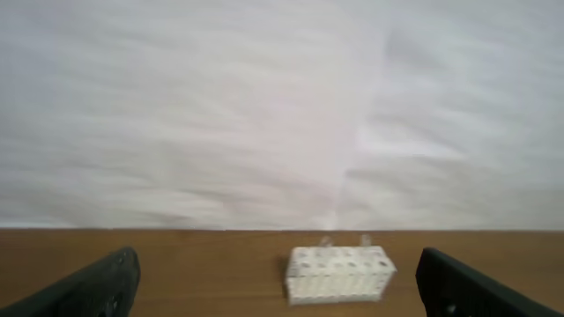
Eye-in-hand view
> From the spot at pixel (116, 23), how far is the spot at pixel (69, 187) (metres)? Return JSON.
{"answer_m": 0.327}
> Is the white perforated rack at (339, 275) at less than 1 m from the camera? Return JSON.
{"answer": true}
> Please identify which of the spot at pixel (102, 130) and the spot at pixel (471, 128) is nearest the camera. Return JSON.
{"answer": "spot at pixel (102, 130)"}
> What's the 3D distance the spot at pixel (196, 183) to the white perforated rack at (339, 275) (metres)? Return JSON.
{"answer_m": 0.324}
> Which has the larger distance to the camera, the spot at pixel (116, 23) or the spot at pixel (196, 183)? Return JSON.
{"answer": "spot at pixel (196, 183)"}
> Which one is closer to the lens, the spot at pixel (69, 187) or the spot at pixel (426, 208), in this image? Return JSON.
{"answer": "spot at pixel (69, 187)"}
